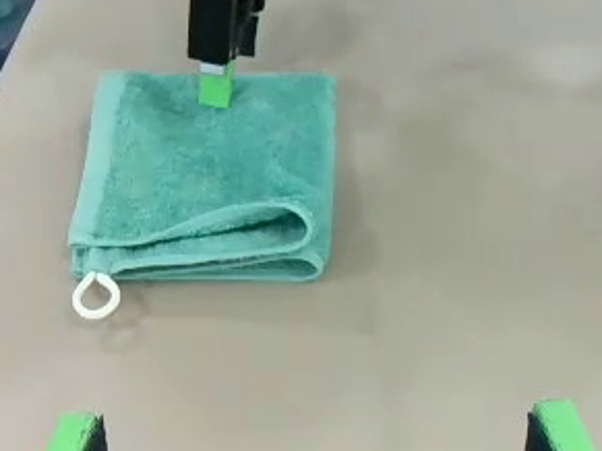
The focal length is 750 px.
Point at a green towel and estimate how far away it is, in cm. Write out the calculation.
Position in the image: (197, 191)
Endpoints: (84, 175), (334, 178)
Size in the image = sqrt((334 - 84)^2 + (178 - 175)^2) = 250 px
Actual size: about 17.5 cm
Distance = focal length * actual size / size in the image = 750 * 17.5 / 250 = 52.5 cm
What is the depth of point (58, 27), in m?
0.63
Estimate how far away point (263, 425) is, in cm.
42.1
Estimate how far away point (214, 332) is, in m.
0.46
